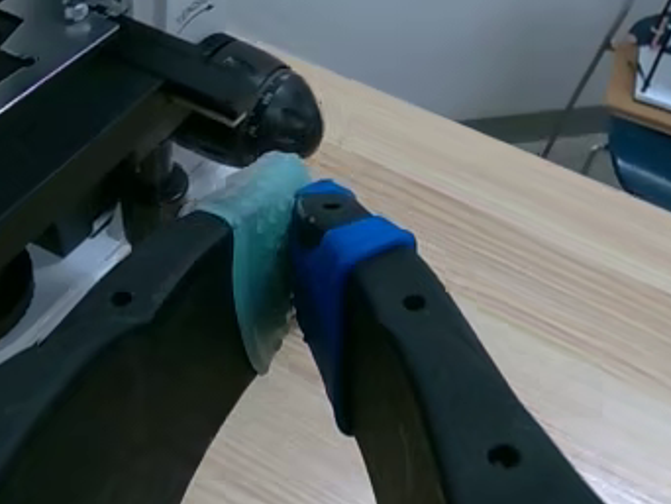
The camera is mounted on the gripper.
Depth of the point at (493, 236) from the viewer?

501 millimeters

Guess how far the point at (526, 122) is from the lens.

2045 millimeters

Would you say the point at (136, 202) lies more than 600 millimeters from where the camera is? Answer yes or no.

No

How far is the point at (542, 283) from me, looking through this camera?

480 millimeters

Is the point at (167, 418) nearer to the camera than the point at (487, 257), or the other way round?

The point at (167, 418)

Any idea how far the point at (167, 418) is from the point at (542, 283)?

412 millimeters

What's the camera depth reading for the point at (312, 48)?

1589 millimeters

